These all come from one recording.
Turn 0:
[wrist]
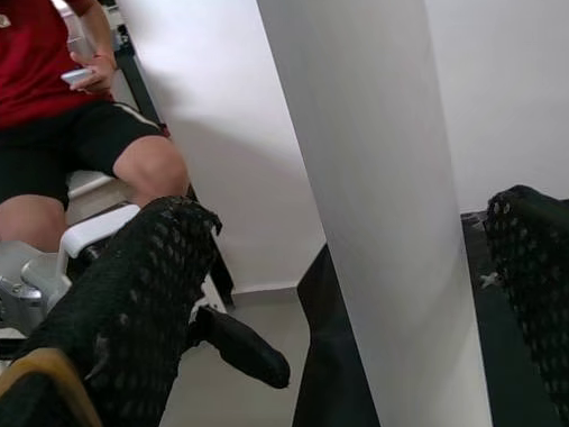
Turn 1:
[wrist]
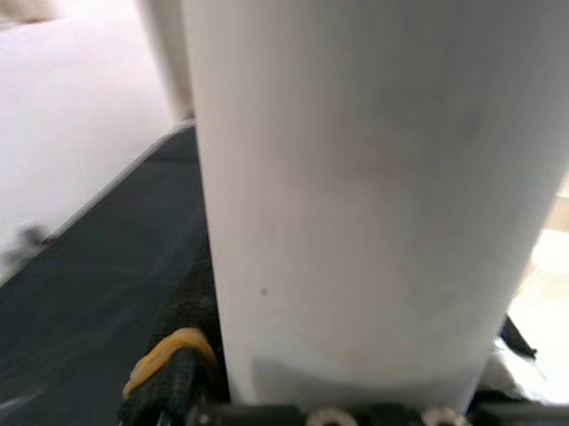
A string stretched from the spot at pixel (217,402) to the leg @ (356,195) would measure 0.05 meters.
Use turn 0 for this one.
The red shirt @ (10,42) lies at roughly 0.97 meters from the camera.
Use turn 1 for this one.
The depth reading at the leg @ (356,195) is 0.05 meters.
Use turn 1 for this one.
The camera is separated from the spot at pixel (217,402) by 0.07 meters.
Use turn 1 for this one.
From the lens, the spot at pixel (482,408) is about 0.06 meters away.
